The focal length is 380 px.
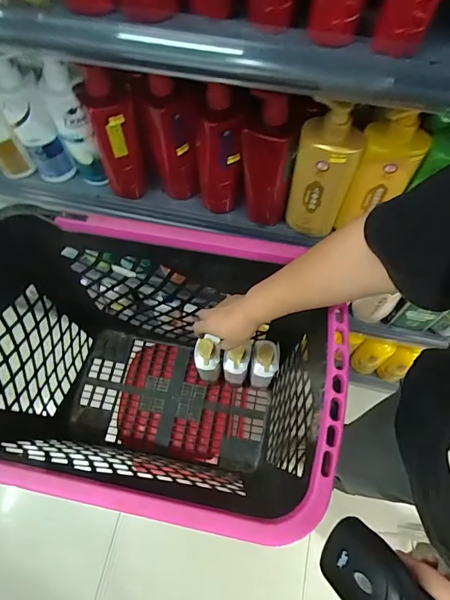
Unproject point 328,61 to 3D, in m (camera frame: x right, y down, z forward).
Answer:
(0.106, -0.244, 0.387)

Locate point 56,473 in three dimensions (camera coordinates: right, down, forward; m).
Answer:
(-0.198, 0.204, 0.444)

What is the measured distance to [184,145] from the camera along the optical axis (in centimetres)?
60.0

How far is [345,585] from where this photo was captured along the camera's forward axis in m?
0.335

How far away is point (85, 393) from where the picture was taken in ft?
2.928

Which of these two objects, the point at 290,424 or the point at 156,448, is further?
the point at 156,448

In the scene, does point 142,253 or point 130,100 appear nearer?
point 130,100

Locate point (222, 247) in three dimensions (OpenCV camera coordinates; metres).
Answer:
(-0.003, -0.077, 0.553)

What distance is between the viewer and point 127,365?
927 millimetres

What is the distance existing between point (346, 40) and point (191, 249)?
1.041 feet

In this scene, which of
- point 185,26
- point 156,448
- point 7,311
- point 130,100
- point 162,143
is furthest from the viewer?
point 156,448

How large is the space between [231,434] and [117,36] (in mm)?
757

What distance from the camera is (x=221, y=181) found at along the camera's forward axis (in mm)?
628

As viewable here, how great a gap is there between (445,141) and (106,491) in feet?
1.965

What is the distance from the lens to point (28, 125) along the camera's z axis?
60.7 centimetres

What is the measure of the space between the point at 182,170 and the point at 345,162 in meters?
0.266

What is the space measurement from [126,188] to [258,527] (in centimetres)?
57.0

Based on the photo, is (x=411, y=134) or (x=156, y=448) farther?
(x=156, y=448)

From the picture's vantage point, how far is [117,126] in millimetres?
558

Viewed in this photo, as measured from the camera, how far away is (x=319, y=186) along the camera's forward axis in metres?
0.563

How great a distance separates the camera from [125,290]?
73.3cm

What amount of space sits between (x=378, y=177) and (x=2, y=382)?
69.0cm

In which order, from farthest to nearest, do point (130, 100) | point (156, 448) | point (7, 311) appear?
point (156, 448), point (7, 311), point (130, 100)
